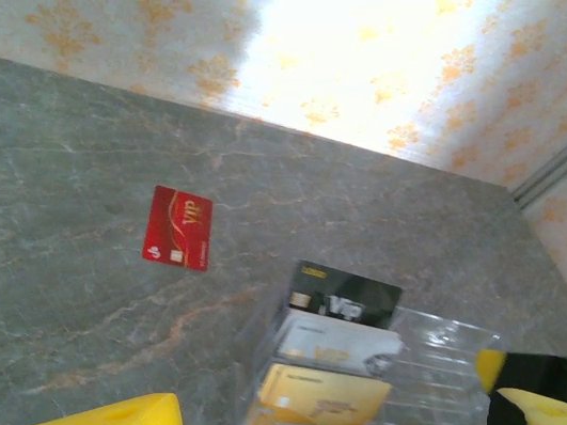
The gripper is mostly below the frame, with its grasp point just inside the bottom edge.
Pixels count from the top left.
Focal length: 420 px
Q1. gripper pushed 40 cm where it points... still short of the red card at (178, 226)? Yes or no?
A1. no

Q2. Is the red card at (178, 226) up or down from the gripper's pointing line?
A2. It's down in the gripper's frame.

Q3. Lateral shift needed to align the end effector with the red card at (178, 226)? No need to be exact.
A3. Close to 14 cm left.

